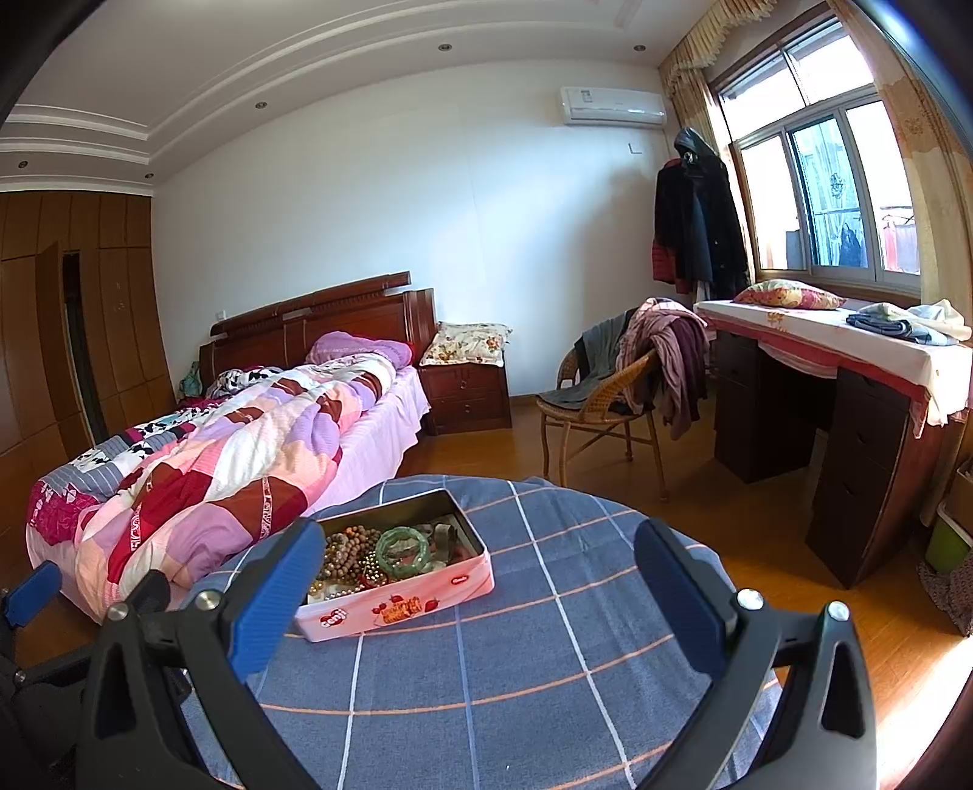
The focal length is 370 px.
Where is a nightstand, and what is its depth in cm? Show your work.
Position in the image: (467, 396)
Edges: (461, 364), (468, 430)
Span in pixels = √((468 - 461)² + (430 - 364)²) = 66 px
Physical span ≈ 42.1 cm
Depth = focal length × physical span / span in pixels = 370 × 42.1 / 66 = 236.0 cm
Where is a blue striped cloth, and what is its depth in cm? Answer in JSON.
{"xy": [559, 679], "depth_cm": 22.1}
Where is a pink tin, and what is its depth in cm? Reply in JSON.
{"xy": [417, 596], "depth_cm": 30.2}
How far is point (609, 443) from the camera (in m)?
1.864
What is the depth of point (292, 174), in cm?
217.2
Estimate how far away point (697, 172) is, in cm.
153.5
